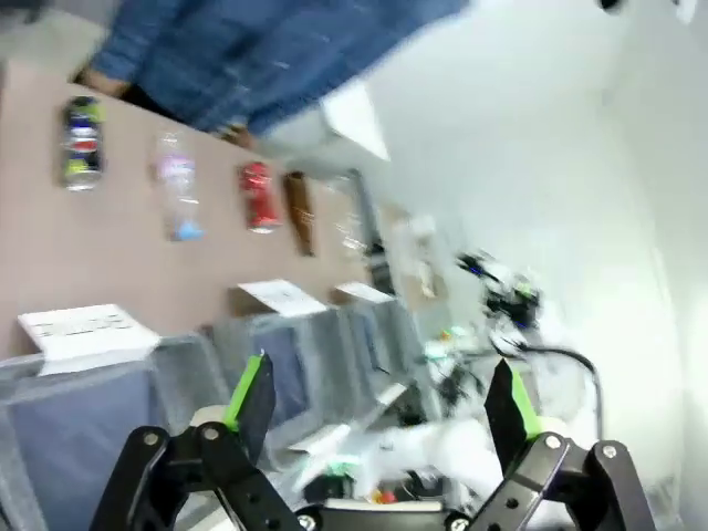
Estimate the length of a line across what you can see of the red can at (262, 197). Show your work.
True span ≈ 5.3 cm
Edge pixels: (245, 201), (272, 195)
Apparent span = √((272 − 245)² + (201 − 195)²) = 28 px
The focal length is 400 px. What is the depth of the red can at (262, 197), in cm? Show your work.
Distance = focal length × true span / apparent span = 400 × 5.3 / 28 = 75.7 cm
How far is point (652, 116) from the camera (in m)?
2.248
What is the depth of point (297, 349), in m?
0.764
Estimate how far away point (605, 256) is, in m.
3.094
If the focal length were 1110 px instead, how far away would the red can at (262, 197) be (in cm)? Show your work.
Distance = focal length × true span / apparent span = 1110 × 5.3 / 28 = 210.1 cm
